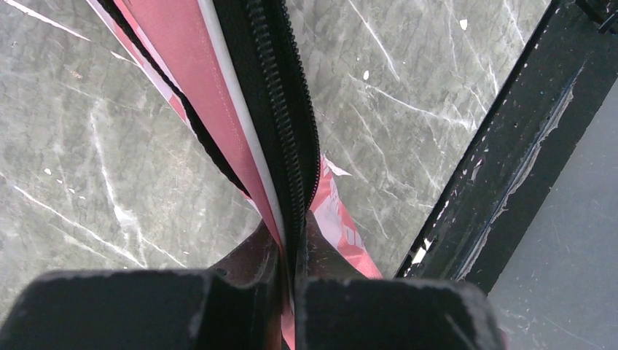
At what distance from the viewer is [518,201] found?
1.139 ft

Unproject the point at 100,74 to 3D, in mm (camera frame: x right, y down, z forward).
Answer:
(-152, -75, 228)

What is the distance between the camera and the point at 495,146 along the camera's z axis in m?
0.327

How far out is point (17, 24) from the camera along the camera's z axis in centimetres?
21.0

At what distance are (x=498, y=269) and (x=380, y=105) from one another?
0.244m

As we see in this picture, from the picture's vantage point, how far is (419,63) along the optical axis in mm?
287

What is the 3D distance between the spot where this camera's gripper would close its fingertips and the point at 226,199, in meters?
0.138

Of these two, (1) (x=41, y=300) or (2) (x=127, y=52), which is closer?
(1) (x=41, y=300)

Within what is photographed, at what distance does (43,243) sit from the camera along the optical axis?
244 millimetres

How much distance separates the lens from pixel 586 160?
0.359 m

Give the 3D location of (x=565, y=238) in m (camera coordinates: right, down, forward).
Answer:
(0.315, 0.076, 0.380)

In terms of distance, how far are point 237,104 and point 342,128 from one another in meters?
0.217

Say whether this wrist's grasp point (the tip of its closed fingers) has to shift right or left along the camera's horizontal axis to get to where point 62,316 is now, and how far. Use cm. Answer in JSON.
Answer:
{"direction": "left", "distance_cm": 1.9}

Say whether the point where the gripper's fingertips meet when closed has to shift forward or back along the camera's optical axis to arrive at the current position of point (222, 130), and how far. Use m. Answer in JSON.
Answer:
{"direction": "back", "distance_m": 0.072}

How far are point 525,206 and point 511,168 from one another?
5.0 cm

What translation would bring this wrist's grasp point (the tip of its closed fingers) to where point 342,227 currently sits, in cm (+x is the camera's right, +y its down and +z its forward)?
(2.6, 1.2, 3.5)

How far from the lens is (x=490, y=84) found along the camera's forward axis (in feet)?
1.016

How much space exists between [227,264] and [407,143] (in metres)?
0.256

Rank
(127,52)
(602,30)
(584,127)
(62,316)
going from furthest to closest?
(584,127) > (602,30) > (127,52) > (62,316)

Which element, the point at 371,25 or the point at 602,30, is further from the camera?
the point at 602,30

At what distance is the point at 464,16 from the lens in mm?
287

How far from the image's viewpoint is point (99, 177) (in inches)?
9.56

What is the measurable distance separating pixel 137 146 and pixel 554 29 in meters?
0.406

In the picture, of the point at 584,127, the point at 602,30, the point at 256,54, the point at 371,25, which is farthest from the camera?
the point at 584,127

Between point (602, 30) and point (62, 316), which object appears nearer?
point (62, 316)

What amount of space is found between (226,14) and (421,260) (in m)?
0.330

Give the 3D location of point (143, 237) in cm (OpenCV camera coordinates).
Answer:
(-13.8, 5.0, 26.1)
